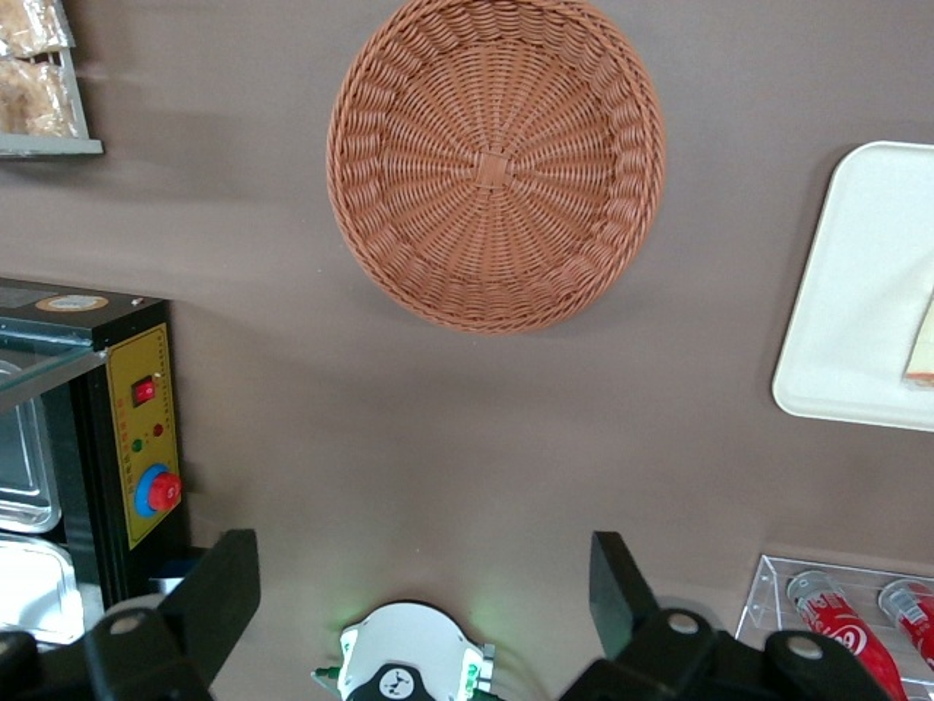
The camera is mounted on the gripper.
alignment offset from the gripper axis to the basket at (496,161) ... 3.9 cm to the right, then 17.3 cm up
